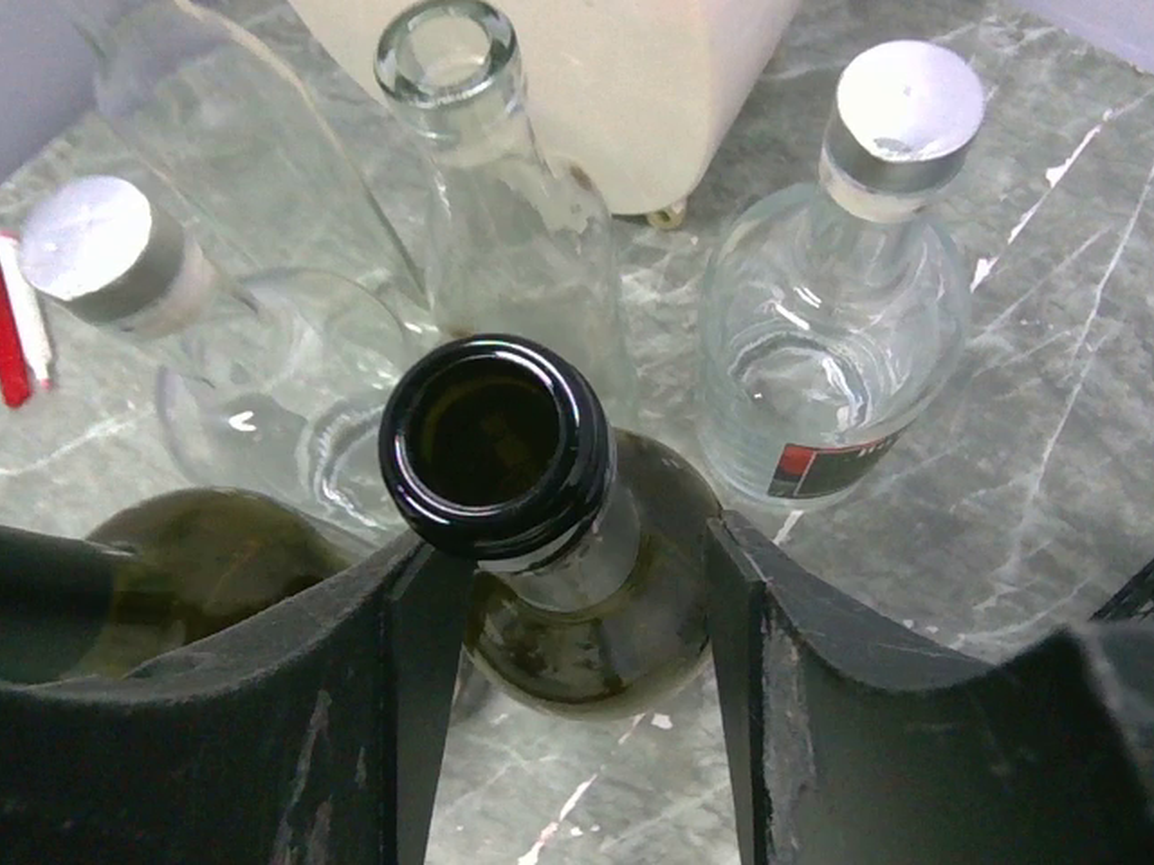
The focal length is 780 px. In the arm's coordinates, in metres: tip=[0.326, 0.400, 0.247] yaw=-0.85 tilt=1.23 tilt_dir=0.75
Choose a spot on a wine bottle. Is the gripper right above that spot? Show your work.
Wine bottle: at (543, 494)
Where the gripper would land: (588, 527)
Offset right in the picture ≈ 0.002 m
Offset up in the picture ≈ -0.011 m, ignoring height (the point only appears above the landing spot because of the viewpoint)
Picture right, in the arm's axes = (cos(yaw), sin(yaw)) = (cos(-0.85), sin(-0.85)) = (0.660, -0.751)
Picture up, in the arm's axes = (-sin(yaw), cos(yaw)) = (0.751, 0.660)
Move = offset right × picture right + offset up × picture up = 0.002 × (0.660, -0.751) + (-0.011) × (0.751, 0.660) = (-0.007, -0.009) m
Goal = tip + move = (0.326, 0.400) + (-0.007, -0.009) = (0.319, 0.391) m
Distance to move = √((-0.007)² + (-0.009)²) = 0.011 m
Lined up (within 0.02 m)? 0.011 < 0.02, so yes
